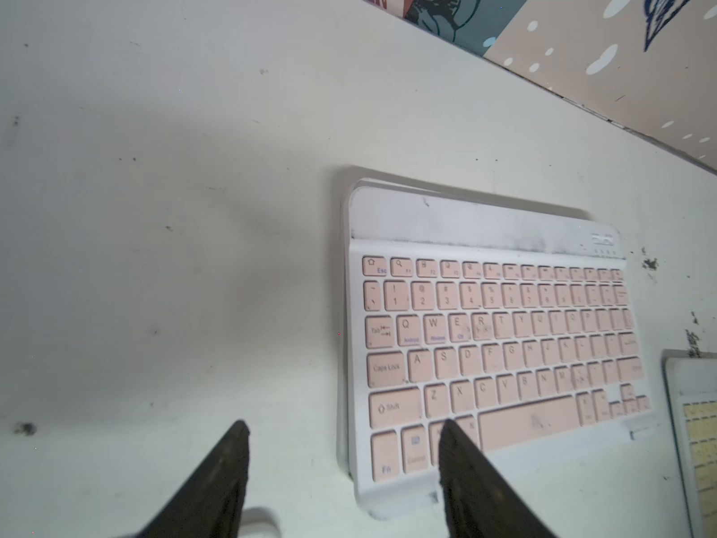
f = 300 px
Query: Let me know the depth of the spot at x=641, y=302. (in inches)
Result: 11.1 inches
Query: I need to know which of the spot at x=142, y=251 and the spot at x=178, y=46 is farther from the camera.
Result: The spot at x=178, y=46
Query: Is the spot at x=211, y=320 nearer the camera than the spot at x=401, y=253 is? Reply YES or NO.
Result: YES
Query: I'd like the distance from the camera to the spot at x=424, y=279. (in inches)
Result: 6.8 inches
